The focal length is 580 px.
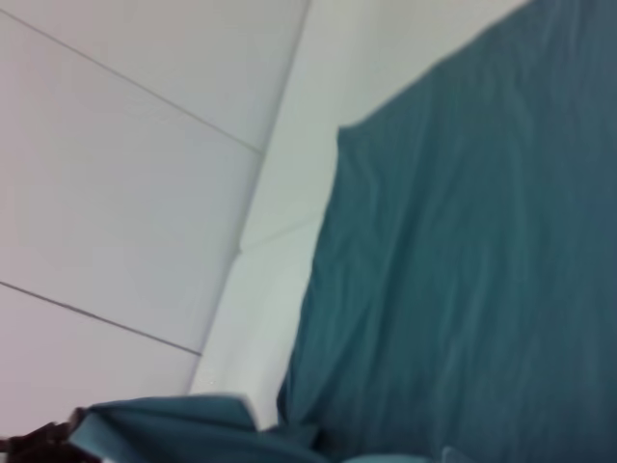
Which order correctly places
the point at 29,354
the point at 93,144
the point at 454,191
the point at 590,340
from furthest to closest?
the point at 93,144, the point at 29,354, the point at 454,191, the point at 590,340

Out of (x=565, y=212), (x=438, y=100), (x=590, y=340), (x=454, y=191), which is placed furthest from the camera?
(x=438, y=100)

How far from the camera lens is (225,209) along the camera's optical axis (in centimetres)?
105.1

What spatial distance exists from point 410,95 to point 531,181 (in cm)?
27.0

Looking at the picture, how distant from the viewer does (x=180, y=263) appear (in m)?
0.985

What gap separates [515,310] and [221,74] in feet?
2.806

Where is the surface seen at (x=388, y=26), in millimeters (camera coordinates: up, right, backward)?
(293, 104, -829)

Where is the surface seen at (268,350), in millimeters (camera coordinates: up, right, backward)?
(-148, -58, -745)

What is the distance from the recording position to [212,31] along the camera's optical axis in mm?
1129

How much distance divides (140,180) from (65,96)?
178 millimetres

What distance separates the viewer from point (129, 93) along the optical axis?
3.348 feet

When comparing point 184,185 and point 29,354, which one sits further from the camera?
point 184,185

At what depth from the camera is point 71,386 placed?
2.828 feet

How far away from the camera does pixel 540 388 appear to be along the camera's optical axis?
0.367m

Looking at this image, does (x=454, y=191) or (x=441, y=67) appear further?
(x=441, y=67)

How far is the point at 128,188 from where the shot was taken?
0.975 m

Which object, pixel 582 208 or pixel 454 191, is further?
pixel 454 191

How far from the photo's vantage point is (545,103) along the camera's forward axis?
475 millimetres

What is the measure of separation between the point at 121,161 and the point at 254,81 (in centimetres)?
31.9

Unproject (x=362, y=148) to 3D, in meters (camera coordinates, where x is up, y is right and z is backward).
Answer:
(0.107, 0.061, -0.726)

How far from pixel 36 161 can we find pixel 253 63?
45.5 cm

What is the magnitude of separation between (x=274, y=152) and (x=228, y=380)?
42.7 centimetres

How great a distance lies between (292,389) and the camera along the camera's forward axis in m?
0.630
